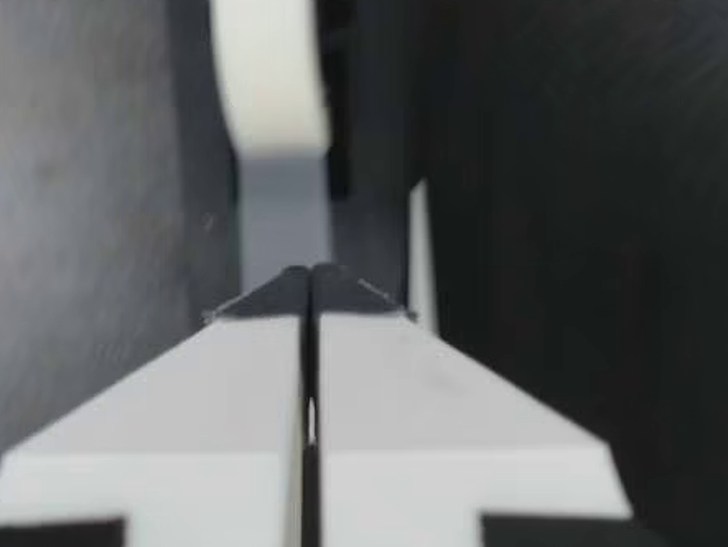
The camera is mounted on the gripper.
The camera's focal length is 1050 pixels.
- camera to pixel (139, 297) distance pls
A rough figure will do.
- 28 centimetres
- how far is pixel (542, 205) from pixel (139, 297) in real life
A rough figure will do.
- 11 centimetres
- Find the difference in distance from the camera, pixel (651, 266) versus pixel (442, 363). A rough figure will do.
- 19 centimetres
- Give me the depth of pixel (74, 361). A rough figure will do.
- 28 centimetres
- From where this photo was taken, how far away is pixel (157, 119)? A rough figure will do.
- 28 centimetres
- Given 18 centimetres, is pixel (524, 18) nearer the camera than that? True or false?
- false
